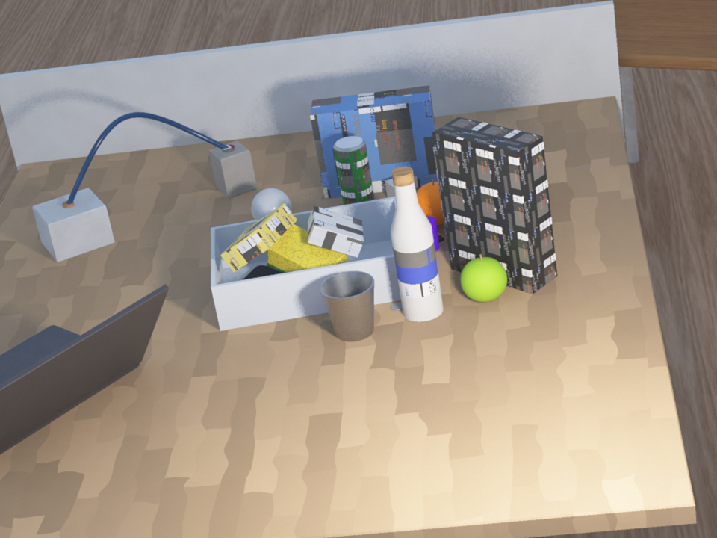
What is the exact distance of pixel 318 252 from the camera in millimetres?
2624

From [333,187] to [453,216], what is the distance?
1.266 feet

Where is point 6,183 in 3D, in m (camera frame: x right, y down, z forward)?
(-0.977, -0.237, 4.767)

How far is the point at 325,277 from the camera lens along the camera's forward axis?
2.559 metres

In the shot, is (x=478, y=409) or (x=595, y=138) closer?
(x=478, y=409)

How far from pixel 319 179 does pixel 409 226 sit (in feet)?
1.882

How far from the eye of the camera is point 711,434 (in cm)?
324.2

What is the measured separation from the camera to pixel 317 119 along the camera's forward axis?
112.63 inches

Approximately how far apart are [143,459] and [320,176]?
84.5 cm

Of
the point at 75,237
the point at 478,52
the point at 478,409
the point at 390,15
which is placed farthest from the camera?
the point at 390,15

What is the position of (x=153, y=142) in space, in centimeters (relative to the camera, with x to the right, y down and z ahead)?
(-38.5, -23.7, 322.4)

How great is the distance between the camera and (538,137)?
2466 mm

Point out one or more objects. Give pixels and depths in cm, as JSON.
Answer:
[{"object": "bottle", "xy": [414, 252], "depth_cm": 246.7}]

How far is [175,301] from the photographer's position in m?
2.688

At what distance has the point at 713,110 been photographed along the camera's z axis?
449.8cm

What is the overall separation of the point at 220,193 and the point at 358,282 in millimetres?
566

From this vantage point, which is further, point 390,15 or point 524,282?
point 390,15

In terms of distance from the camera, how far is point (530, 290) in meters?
2.541
